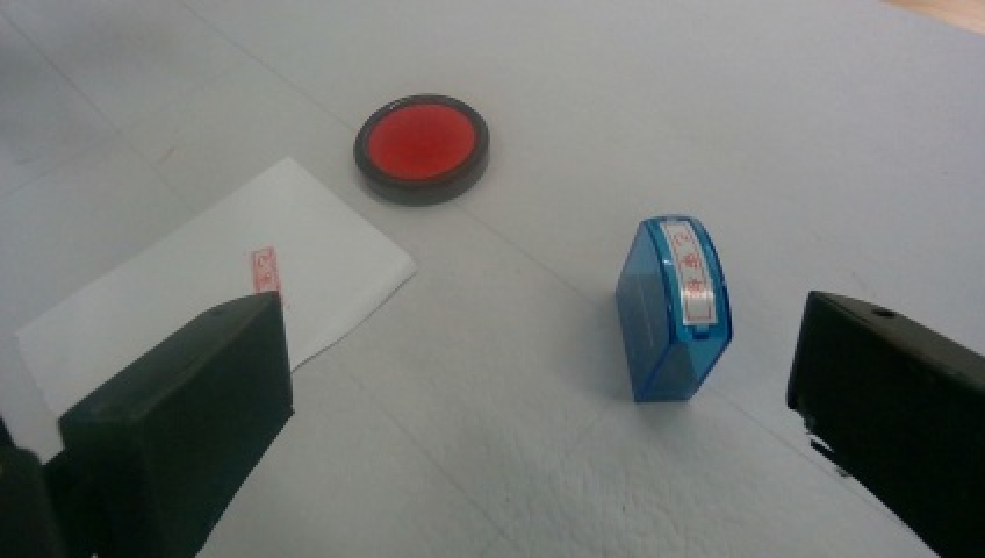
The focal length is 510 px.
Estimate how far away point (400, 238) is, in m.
0.241
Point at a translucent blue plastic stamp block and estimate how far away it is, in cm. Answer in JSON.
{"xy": [672, 294], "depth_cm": 15.4}
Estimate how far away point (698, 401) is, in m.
0.193
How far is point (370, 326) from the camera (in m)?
0.217
